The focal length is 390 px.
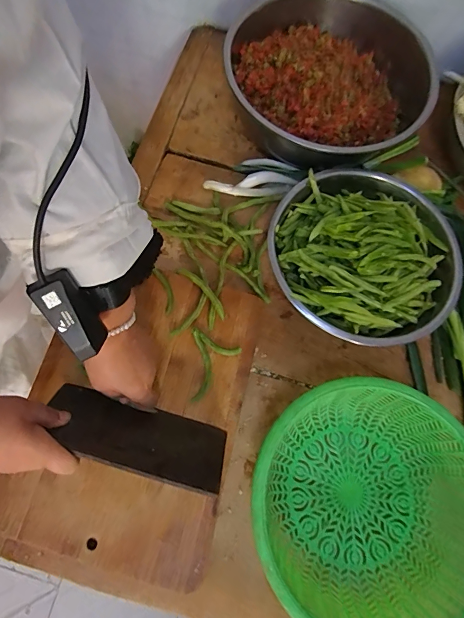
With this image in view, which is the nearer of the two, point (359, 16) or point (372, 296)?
point (372, 296)

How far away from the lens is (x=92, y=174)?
0.267m

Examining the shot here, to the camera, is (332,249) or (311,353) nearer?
(332,249)

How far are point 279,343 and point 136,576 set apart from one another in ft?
0.932

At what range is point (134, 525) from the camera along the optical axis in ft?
1.318

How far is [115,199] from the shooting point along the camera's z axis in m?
0.285

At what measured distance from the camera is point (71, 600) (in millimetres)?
973

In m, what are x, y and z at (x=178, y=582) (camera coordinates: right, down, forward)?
(-0.054, 0.267, 0.401)

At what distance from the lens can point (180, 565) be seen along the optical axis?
1.308ft

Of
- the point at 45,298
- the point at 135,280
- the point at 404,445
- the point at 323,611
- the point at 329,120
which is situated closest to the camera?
the point at 45,298

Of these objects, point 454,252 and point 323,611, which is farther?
point 454,252

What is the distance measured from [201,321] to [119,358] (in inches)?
5.14

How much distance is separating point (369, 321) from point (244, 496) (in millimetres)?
235

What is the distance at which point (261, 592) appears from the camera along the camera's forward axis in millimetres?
426

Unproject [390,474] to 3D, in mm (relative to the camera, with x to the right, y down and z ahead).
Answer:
(175, 183, 465)

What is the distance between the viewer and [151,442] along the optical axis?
1.275ft

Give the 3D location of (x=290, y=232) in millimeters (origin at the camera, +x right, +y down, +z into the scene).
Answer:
(71, -96, 476)

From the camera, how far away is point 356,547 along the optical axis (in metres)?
0.443

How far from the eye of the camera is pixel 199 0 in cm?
59.4

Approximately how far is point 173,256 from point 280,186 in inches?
7.03

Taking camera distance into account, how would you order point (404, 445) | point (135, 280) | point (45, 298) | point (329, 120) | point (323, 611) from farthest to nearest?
point (329, 120), point (404, 445), point (323, 611), point (135, 280), point (45, 298)

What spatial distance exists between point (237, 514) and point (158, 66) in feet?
2.577

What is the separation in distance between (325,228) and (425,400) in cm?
20.5
